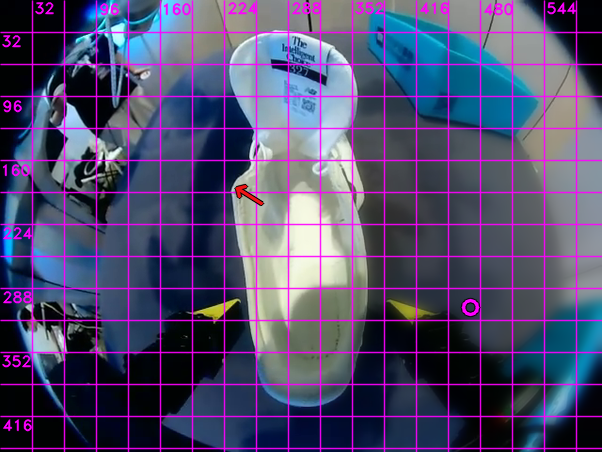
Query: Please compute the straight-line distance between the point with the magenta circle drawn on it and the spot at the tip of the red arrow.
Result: 261 millimetres
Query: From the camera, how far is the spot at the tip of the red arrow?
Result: 95 millimetres
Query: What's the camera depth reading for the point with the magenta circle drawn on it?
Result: 167 millimetres
